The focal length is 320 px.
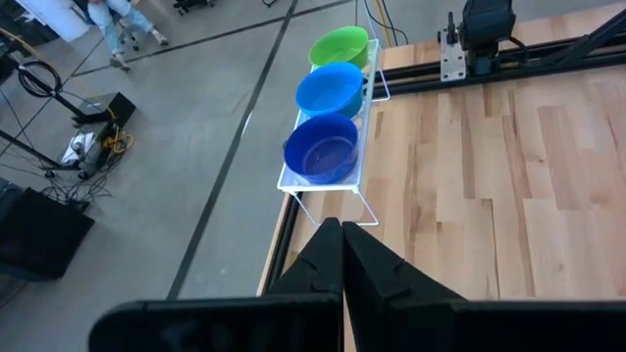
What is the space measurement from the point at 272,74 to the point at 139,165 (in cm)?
131.1

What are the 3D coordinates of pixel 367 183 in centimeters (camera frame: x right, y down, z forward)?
(10.9, 1.6, 63.8)

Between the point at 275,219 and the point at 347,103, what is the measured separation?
1296 millimetres

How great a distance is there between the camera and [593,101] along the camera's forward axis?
0.552 m

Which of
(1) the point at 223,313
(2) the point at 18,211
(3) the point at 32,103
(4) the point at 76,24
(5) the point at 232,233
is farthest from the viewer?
(4) the point at 76,24

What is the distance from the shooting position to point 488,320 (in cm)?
3.6

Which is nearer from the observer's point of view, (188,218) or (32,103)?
(188,218)

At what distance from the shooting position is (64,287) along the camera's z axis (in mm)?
2106

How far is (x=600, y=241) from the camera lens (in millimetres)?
436

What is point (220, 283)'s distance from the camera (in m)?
1.635

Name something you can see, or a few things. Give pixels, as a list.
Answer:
- white wire rack (367, 85)

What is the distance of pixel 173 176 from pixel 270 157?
2.696ft

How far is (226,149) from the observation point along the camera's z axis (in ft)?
7.421

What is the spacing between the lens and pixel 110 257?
209.6 centimetres

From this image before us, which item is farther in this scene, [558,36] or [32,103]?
[32,103]

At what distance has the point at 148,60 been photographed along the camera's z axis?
376.2 centimetres

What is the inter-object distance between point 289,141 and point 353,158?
0.353 feet

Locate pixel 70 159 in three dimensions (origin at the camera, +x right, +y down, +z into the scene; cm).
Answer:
(-213.5, -14.7, 278.4)
